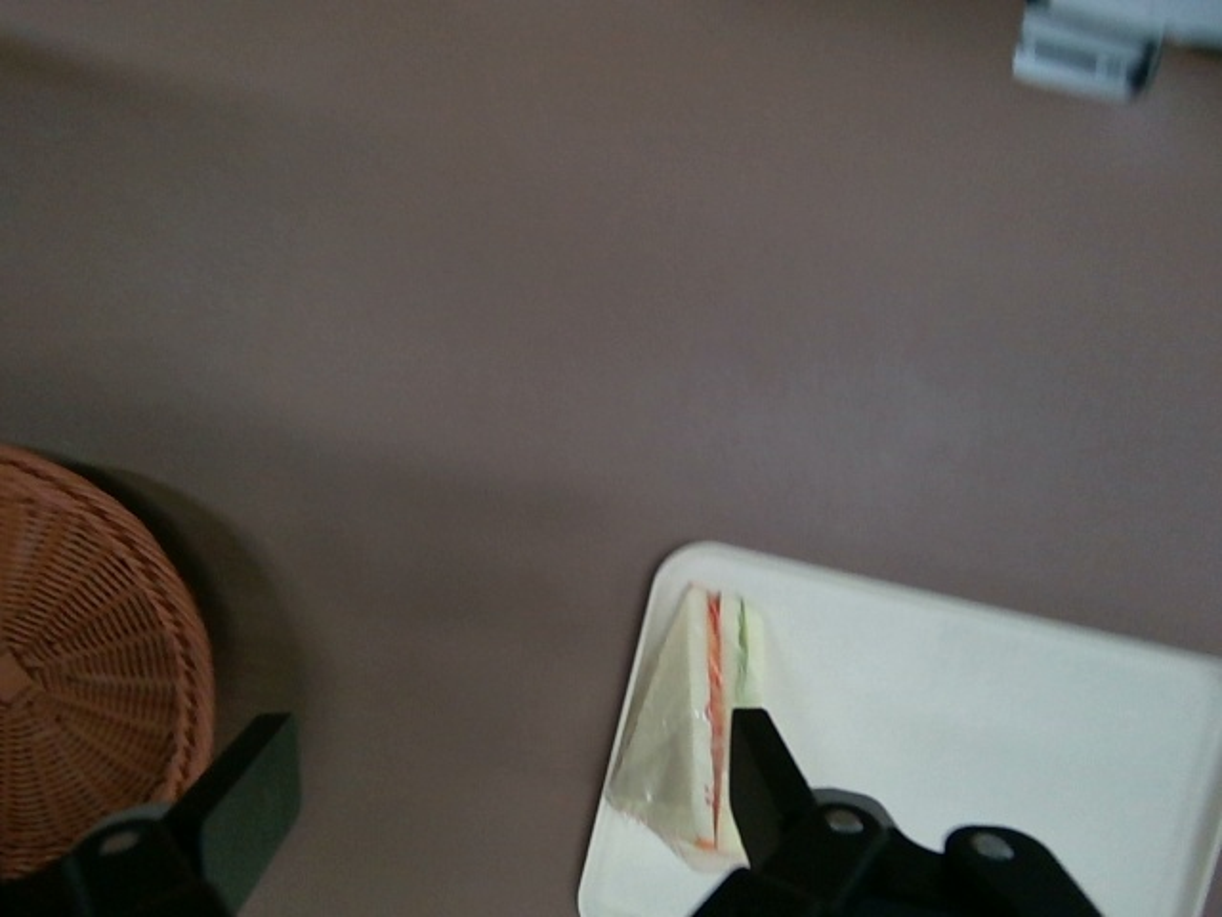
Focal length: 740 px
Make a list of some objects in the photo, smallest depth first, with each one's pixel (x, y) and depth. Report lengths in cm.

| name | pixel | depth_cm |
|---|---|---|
| white tray | [1106, 749] | 45.0 |
| brown wicker basket | [107, 681] | 45.0 |
| wrapped sandwich | [671, 774] | 45.8 |

